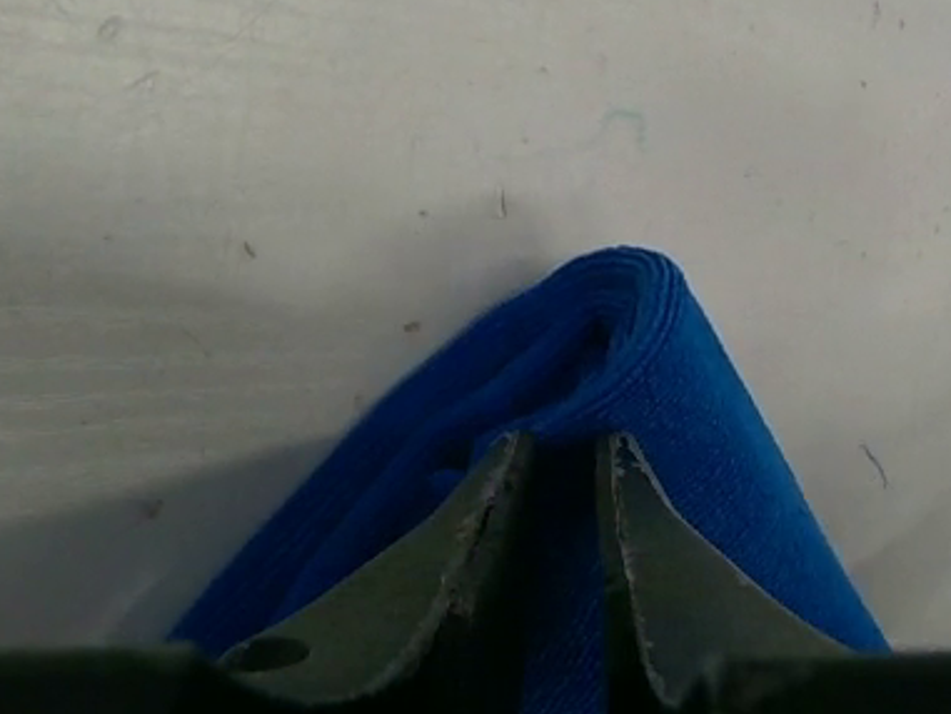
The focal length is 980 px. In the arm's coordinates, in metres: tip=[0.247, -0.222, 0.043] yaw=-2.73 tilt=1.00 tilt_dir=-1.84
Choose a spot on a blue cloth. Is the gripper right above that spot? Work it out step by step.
Blue cloth: at (607, 348)
Where the gripper would land: (559, 446)
Offset right in the image: about 0.019 m
Offset up in the image: about 0.011 m
Image right, in the arm's axes = (cos(yaw), sin(yaw)) = (cos(-2.73), sin(-2.73)) = (-0.916, -0.400)
Image up, in the arm's axes = (-sin(yaw), cos(yaw)) = (0.400, -0.916)
Move = offset right * image right + offset up * image up = 0.019 * (-0.916, -0.400) + 0.011 * (0.400, -0.916) = (-0.013, -0.018) m
New position = tip + move = (0.247, -0.222) + (-0.013, -0.018) = (0.234, -0.240) m
Distance to move = sqrt((-0.013)^2 + (-0.018)^2) = 0.022 m
Lined up (within 0.02 m)? 0.022 >= 0.02, so no
